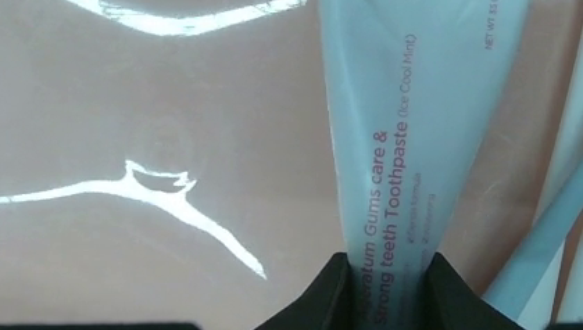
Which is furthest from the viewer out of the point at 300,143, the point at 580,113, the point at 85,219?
the point at 85,219

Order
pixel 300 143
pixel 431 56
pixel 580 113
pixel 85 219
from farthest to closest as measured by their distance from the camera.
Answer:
1. pixel 85 219
2. pixel 300 143
3. pixel 580 113
4. pixel 431 56

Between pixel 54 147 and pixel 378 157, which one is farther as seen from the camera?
pixel 54 147

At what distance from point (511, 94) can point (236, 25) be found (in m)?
0.075

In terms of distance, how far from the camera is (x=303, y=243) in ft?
0.593

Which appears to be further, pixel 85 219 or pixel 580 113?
pixel 85 219

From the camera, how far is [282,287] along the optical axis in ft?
0.616

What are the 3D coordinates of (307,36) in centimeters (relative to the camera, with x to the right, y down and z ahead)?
(0.4, -3.4, 15.8)

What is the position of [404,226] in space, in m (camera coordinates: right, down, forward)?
(0.024, 0.013, 0.126)

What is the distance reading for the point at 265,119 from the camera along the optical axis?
0.169m

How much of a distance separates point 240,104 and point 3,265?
0.303 ft

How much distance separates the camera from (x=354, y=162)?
0.125m

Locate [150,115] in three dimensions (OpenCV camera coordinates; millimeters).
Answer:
(-38, -14, 175)

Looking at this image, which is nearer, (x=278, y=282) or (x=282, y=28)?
(x=282, y=28)

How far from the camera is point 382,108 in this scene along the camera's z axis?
4.86 inches

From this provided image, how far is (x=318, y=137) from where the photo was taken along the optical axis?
168mm

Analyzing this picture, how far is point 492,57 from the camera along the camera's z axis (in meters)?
0.124

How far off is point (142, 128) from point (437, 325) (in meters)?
0.108

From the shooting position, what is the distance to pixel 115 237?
0.630 feet

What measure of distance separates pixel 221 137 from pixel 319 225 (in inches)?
1.47

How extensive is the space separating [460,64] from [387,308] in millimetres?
53

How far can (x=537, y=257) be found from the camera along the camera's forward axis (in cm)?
15.1

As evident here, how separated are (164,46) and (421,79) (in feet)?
0.250
